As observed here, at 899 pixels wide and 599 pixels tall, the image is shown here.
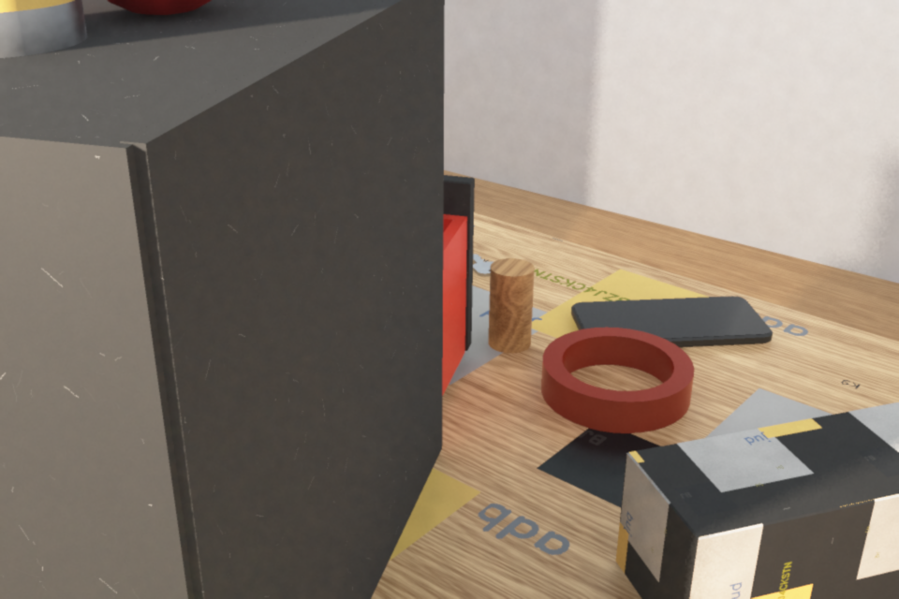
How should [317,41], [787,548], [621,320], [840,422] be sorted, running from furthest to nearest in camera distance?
[621,320]
[840,422]
[787,548]
[317,41]

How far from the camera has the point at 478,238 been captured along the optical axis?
3.119 ft

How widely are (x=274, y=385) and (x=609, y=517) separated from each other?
0.932 ft

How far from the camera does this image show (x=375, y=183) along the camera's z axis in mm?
445

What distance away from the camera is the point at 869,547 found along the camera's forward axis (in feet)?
1.615

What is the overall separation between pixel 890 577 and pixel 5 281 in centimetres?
43.6

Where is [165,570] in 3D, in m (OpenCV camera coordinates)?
(-0.089, 0.085, 0.318)

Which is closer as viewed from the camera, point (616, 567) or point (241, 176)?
point (241, 176)

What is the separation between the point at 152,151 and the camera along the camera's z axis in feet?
0.856

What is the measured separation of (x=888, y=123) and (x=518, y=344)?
260.0cm

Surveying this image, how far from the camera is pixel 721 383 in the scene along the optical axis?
71.5 centimetres

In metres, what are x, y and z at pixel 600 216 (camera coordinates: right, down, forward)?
(0.539, -0.295, 3.601)

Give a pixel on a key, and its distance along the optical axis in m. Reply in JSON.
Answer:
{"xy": [481, 266], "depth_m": 0.885}

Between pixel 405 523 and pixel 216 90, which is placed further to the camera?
pixel 405 523

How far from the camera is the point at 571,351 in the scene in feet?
2.352

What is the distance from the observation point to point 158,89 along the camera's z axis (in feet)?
1.011

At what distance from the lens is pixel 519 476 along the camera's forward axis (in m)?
0.613

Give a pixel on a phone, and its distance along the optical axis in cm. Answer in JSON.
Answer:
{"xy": [680, 319], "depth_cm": 78.5}

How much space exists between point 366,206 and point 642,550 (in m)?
0.226
